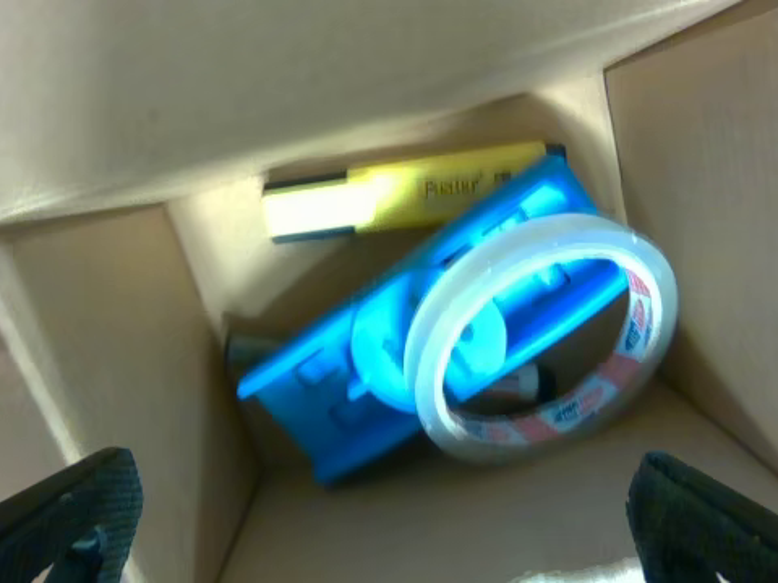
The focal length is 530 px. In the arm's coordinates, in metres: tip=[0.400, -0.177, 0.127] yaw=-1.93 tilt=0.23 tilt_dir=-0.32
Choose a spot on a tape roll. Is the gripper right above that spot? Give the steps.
Tape roll: pixel (561, 237)
Where the gripper would land: (379, 334)
Error right in the picture ≈ 0.050 m
Error up in the picture ≈ 0.037 m
Picture right, in the arm's axes = (cos(yaw), sin(yaw)) = (cos(-1.93), sin(-1.93)) = (-0.352, -0.936)
Picture up, in the arm's axes = (-sin(yaw), cos(yaw)) = (0.936, -0.352)
Move = error right · picture right + error up · picture up = 0.050 · (-0.352, -0.936) + 0.037 · (0.936, -0.352) = (0.017, -0.060) m
New position = tip + move = (0.400, -0.177) + (0.017, -0.060) = (0.417, -0.237) m
Length of the move = √(0.017² + (-0.060)²) = 0.062 m
Lined up (within 0.02 m)? 0.062 ≥ 0.02, so no
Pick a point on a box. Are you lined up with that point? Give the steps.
Box: pixel (107, 115)
Where the gripper would land: (379, 334)
Error right in the picture ≈ -0.062 m
Error up in the picture ≈ 0.065 m
Picture right, in the arm's axes = (cos(yaw), sin(yaw)) = (cos(-1.93), sin(-1.93)) = (-0.352, -0.936)
Picture up, in the arm's axes = (-sin(yaw), cos(yaw)) = (0.936, -0.352)
Move = error right · picture right + error up · picture up = -0.062 · (-0.352, -0.936) + 0.065 · (0.936, -0.352) = (0.083, 0.035) m
New position = tip + move = (0.400, -0.177) + (0.083, 0.035) = (0.483, -0.142) m
Length of the move = √(0.083² + 0.035²) = 0.090 m
Lined up (within 0.02 m)? 0.090 ≥ 0.02, so no
